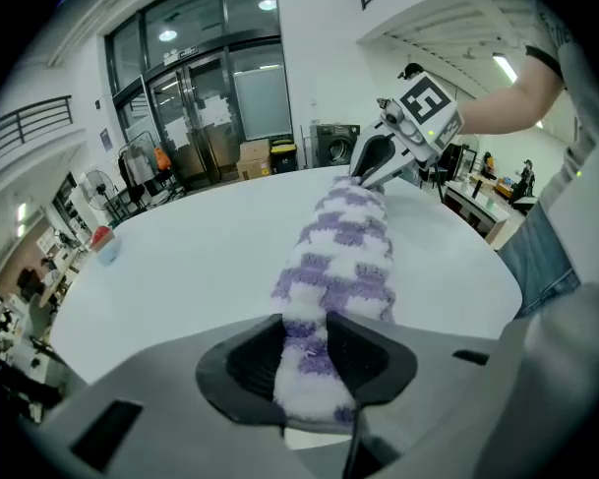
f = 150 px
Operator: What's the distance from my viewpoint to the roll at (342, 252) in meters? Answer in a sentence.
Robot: Its depth is about 0.129 metres.
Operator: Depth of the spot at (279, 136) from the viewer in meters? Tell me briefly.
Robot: Roughly 2.576 metres from the viewpoint.
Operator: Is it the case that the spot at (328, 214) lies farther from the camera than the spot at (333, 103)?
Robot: Nope
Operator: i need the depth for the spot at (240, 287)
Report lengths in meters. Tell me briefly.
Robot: Approximately 0.164 metres.
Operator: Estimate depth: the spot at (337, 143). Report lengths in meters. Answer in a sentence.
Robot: Its depth is about 2.029 metres.
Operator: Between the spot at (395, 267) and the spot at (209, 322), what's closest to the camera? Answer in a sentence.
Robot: The spot at (209, 322) is nearer.
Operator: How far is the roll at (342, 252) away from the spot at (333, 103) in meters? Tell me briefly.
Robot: approx 3.098 metres
